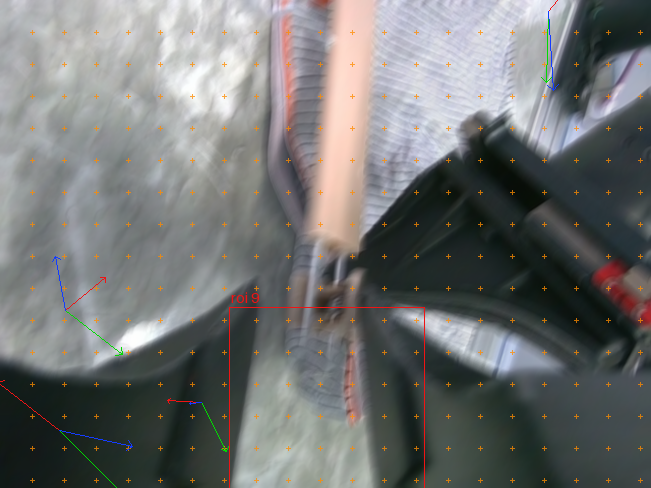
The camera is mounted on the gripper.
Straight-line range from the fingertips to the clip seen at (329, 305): 0.024 m.
